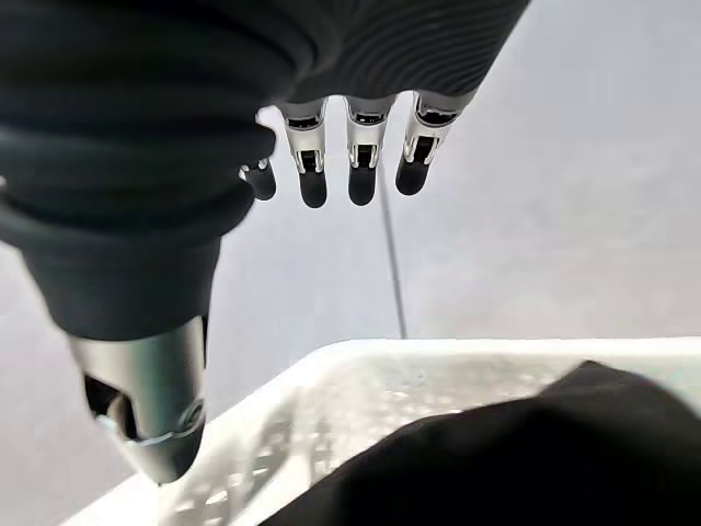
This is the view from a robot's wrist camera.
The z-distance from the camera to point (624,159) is 335 millimetres.
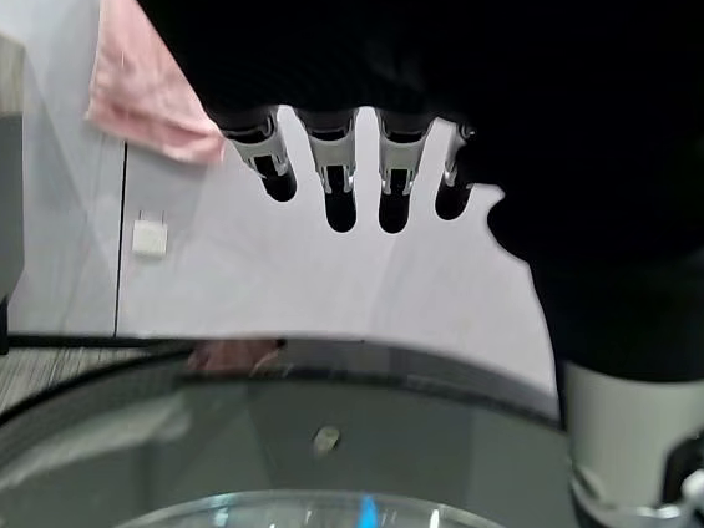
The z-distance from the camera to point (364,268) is 1068 millimetres.
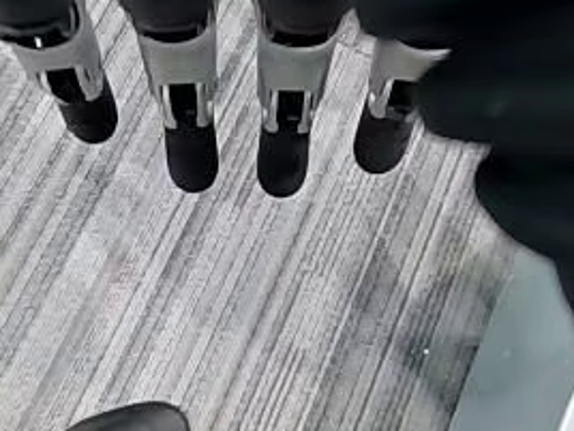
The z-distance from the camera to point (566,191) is 77 millimetres.
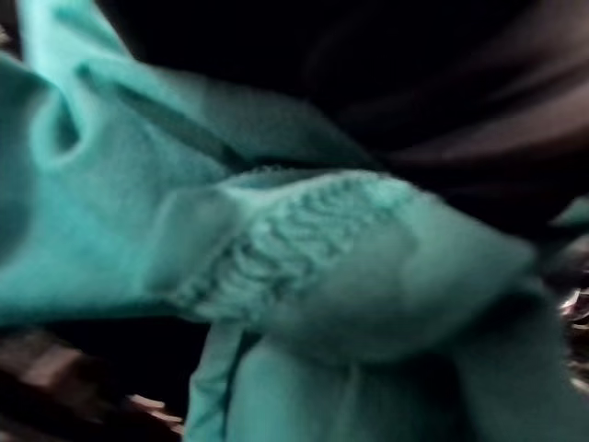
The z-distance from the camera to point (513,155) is 72 millimetres.
